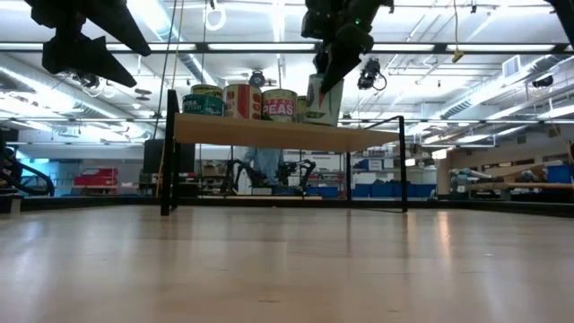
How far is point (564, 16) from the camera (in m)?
0.426
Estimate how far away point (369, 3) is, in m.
0.500
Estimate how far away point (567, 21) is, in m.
0.424
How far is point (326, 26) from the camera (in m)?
0.497
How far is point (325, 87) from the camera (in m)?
0.496
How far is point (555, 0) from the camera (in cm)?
43.3
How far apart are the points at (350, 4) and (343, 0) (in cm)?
3.3
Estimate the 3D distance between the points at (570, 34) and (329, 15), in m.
0.350
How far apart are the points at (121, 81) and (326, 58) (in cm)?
36.4
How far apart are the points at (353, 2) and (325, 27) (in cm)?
6.9
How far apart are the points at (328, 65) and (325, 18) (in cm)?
7.5
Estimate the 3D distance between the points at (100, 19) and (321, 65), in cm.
37.6
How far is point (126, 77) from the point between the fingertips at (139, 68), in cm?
2.9
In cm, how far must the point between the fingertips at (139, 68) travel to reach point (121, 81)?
3.2
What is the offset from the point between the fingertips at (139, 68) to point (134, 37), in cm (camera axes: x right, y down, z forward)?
1.1, -2.3, -3.1
